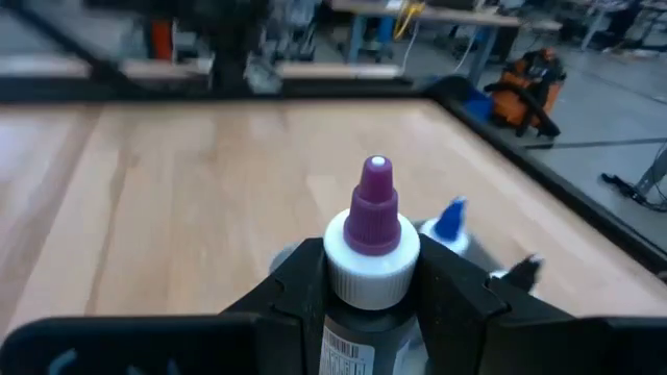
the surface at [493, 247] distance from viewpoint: 33.9 centimetres
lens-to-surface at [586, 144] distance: 267.5 centimetres
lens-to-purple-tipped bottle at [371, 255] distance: 9.0 centimetres
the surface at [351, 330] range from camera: 9.2 centimetres
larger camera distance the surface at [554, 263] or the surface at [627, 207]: the surface at [627, 207]
